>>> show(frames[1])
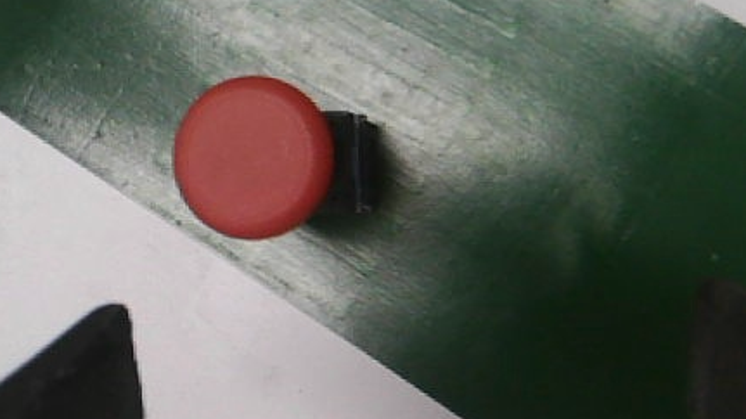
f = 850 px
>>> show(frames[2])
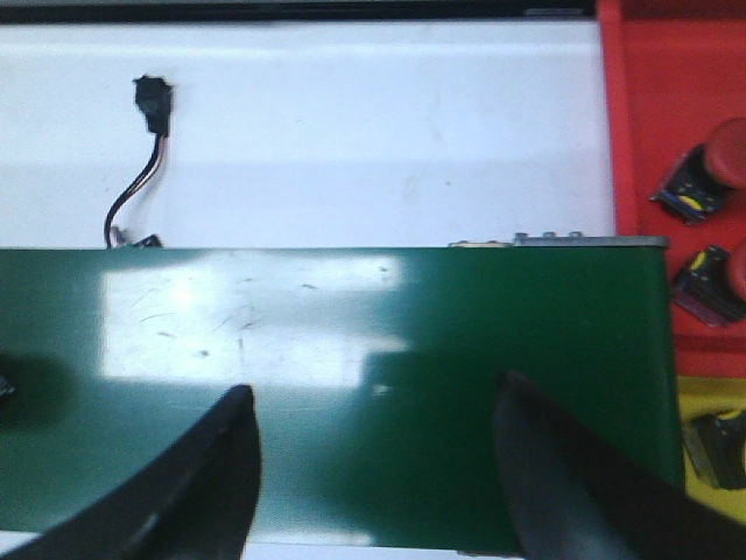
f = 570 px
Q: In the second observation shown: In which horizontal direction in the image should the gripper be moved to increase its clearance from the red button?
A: left
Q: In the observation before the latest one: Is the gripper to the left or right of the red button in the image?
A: right
